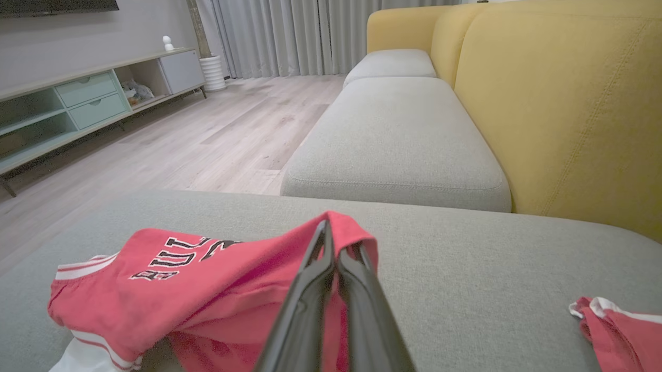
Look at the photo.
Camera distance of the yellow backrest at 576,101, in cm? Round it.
roughly 44 centimetres

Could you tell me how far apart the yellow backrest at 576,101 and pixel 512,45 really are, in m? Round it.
roughly 0.39 metres

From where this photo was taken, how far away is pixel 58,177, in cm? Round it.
roughly 157 centimetres

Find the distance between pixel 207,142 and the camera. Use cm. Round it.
roughly 185 centimetres

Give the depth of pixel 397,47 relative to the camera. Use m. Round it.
roughly 2.64 metres

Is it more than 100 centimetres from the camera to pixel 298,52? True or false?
true

